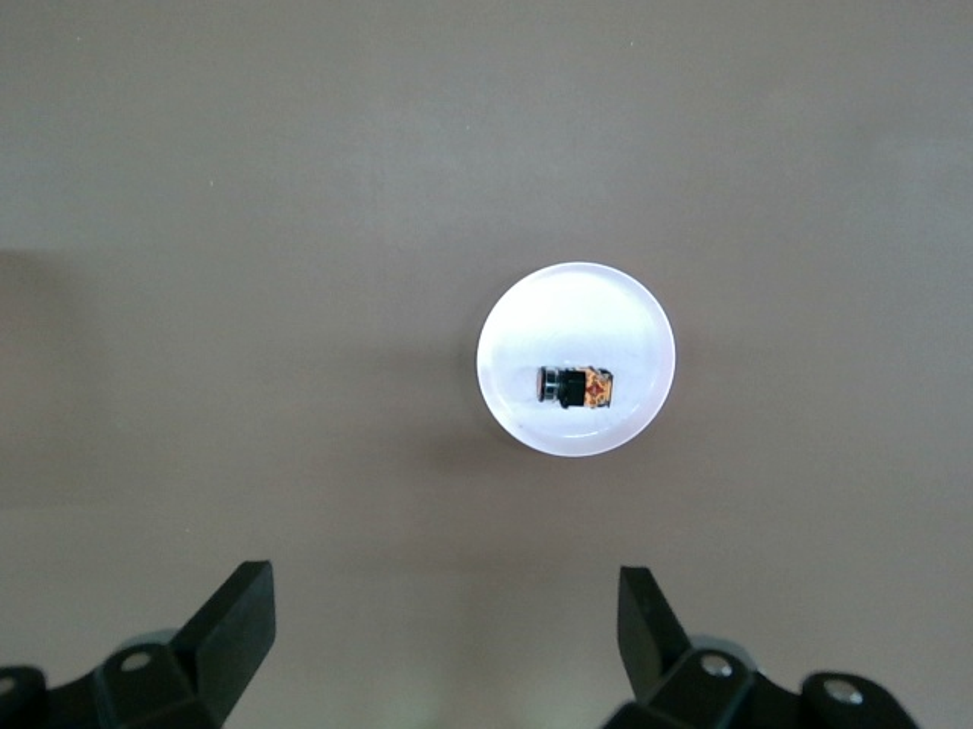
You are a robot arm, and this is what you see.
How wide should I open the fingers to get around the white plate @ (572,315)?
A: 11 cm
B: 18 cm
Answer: B: 18 cm
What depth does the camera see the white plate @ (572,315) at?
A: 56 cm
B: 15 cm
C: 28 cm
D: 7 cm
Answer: A: 56 cm
